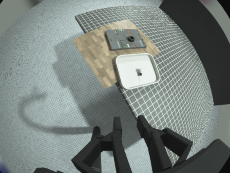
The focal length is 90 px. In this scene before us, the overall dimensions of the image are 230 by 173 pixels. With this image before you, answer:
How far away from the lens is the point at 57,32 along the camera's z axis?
1.149 meters

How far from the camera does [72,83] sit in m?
1.050

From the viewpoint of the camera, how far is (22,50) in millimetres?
947

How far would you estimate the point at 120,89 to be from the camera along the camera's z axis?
1.209ft

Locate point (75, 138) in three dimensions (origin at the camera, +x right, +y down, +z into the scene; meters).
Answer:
(-0.522, 0.693, 0.922)

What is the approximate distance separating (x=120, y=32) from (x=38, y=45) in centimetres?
171.3

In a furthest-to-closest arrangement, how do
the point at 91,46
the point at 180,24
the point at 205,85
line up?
the point at 180,24 > the point at 205,85 > the point at 91,46

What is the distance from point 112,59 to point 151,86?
0.229 m

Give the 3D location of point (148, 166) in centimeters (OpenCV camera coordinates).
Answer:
(63.2, 143.2, 98.3)

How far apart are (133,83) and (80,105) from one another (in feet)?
2.842

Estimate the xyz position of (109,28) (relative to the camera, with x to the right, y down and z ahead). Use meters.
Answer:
(-0.025, -0.337, 0.424)

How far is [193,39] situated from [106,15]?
0.913 metres

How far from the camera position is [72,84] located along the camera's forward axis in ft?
3.440

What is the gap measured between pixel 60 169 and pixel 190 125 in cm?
184.7

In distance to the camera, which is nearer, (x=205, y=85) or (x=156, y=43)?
(x=156, y=43)

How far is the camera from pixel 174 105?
40.4cm

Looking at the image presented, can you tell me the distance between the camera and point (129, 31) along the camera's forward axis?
1.386 feet

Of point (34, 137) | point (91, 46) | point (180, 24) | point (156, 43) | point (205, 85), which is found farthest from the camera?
point (34, 137)

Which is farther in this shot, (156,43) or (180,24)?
(180,24)

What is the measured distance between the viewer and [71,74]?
1.070 meters

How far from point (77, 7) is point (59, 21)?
0.680 m

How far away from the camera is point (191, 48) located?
1.881 feet
